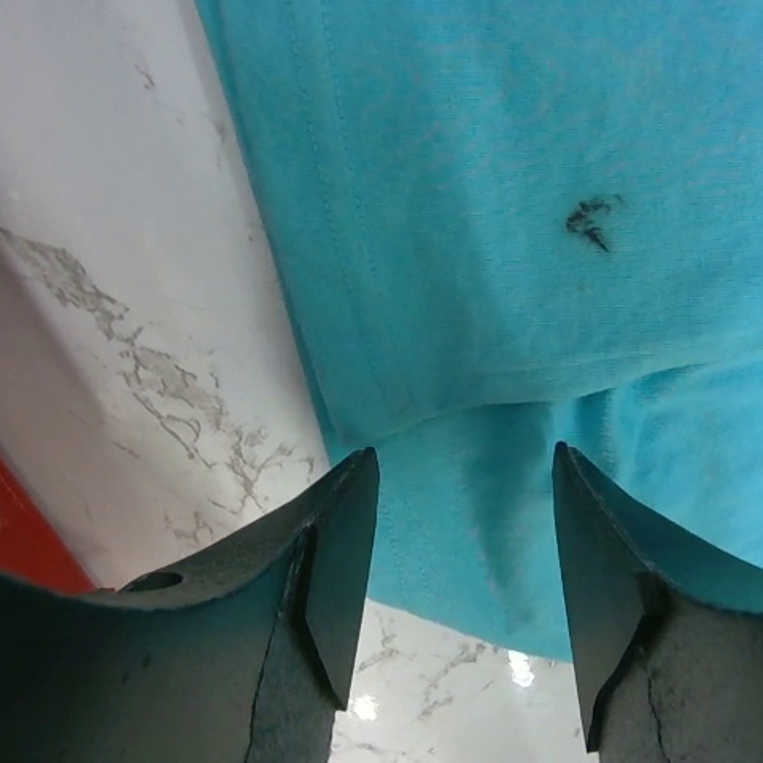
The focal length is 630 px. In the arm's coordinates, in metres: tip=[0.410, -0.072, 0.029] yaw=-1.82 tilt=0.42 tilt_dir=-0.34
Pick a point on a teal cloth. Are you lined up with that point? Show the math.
Teal cloth: pixel (652, 234)
Where the gripper would land: (460, 432)
Error right in the picture: about 0.041 m
Error up in the picture: about 0.052 m
Picture right, in the arm's axes = (cos(yaw), sin(yaw)) = (cos(-1.82), sin(-1.82)) = (-0.247, -0.969)
Picture up, in the arm's axes = (-sin(yaw), cos(yaw)) = (0.969, -0.247)
Move = error right * picture right + error up * picture up = 0.041 * (-0.247, -0.969) + 0.052 * (0.969, -0.247) = (0.040, -0.053) m
Target = tip + move = (0.410, -0.072) + (0.040, -0.053) = (0.450, -0.125) m
Distance to move = sqrt(0.040^2 + (-0.053)^2) = 0.066 m
Lined up (within 0.02 m)? 0.066 >= 0.02, so no
